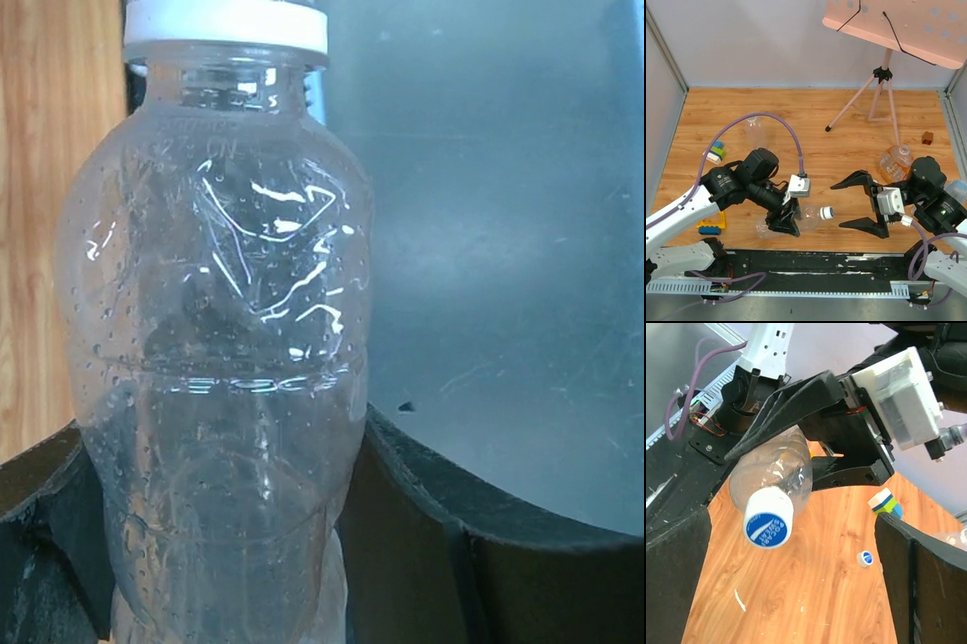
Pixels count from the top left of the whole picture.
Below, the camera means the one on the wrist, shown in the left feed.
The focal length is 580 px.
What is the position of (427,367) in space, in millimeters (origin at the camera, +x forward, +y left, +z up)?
(418, -71, -31)

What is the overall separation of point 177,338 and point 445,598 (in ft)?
0.15

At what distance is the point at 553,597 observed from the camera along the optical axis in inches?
2.06

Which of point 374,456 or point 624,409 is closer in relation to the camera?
point 374,456

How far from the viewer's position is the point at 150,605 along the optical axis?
0.286 ft

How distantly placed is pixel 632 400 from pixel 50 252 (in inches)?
18.17

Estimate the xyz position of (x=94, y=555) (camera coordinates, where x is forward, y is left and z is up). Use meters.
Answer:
(0.097, 0.040, -0.041)

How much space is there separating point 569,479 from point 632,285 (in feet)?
0.58

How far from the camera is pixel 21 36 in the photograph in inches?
12.35

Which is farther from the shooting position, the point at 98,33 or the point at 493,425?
the point at 493,425

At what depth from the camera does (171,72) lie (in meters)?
0.08

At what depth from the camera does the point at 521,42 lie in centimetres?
49.9

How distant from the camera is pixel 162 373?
7.4cm

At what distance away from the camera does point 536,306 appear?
0.47 metres

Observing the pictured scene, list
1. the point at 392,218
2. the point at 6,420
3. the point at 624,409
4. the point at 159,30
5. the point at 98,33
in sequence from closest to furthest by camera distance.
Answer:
the point at 159,30
the point at 6,420
the point at 98,33
the point at 392,218
the point at 624,409

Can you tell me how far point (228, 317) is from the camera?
0.07m

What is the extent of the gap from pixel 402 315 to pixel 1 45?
0.985ft
